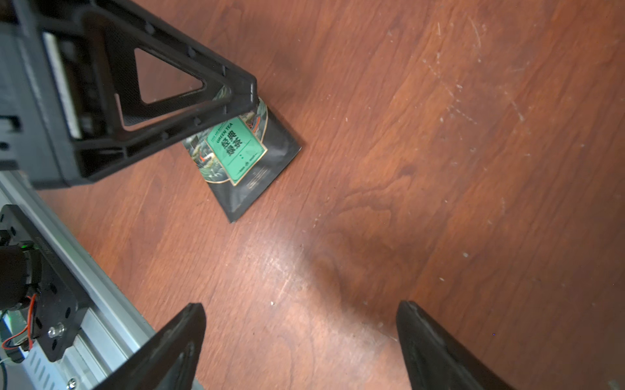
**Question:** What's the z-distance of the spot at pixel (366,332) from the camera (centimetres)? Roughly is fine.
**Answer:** Approx. 14 centimetres

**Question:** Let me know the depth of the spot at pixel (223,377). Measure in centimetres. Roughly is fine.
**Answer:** Approx. 16 centimetres

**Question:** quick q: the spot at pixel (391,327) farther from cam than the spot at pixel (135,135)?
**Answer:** Yes

